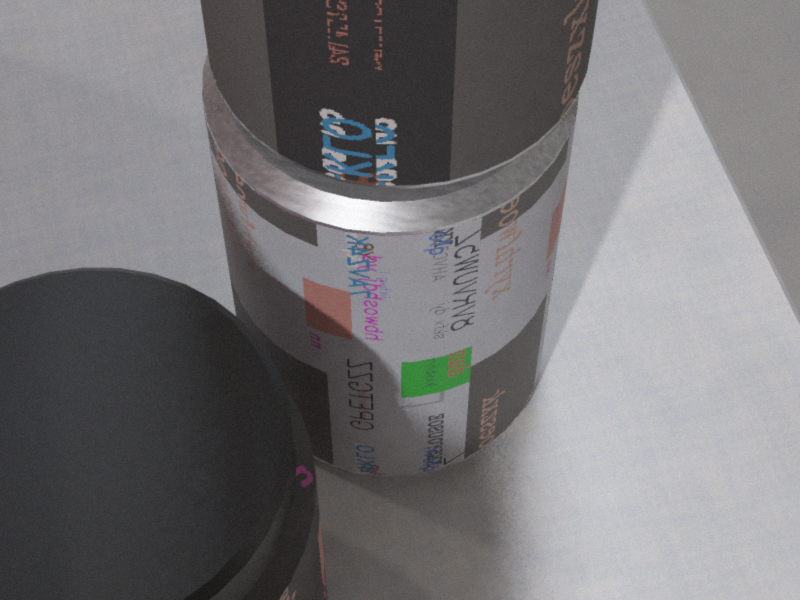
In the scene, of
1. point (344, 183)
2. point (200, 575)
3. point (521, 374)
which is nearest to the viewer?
point (200, 575)

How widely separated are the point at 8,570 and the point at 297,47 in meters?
0.101

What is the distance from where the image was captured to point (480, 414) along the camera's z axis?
0.381 meters

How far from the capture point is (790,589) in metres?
0.384

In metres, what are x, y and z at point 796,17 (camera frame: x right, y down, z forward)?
(0.388, -0.276, 1.635)

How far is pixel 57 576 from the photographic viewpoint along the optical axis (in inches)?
11.15

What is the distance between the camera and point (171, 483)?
0.293 meters

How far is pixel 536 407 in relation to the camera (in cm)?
41.0

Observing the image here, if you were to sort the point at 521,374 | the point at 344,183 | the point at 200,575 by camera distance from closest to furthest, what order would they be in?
the point at 200,575, the point at 344,183, the point at 521,374

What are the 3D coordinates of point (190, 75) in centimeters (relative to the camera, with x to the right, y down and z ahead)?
(-5.8, -6.2, 46.5)

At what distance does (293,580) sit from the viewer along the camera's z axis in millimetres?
306

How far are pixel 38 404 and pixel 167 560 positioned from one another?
0.039 meters

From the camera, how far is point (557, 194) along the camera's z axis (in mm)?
334

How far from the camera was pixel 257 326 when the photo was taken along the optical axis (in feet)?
1.194

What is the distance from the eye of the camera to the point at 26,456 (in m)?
0.295

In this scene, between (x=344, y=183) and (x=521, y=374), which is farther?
(x=521, y=374)

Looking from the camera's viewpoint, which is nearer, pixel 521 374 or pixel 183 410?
pixel 183 410

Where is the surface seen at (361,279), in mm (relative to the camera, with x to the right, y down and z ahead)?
(-7, -4, 323)

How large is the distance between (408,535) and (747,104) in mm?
1253

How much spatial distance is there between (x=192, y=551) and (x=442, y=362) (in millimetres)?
85

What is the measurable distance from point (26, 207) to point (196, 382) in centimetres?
15.6

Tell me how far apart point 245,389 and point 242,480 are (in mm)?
18

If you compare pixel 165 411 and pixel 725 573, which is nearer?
pixel 165 411
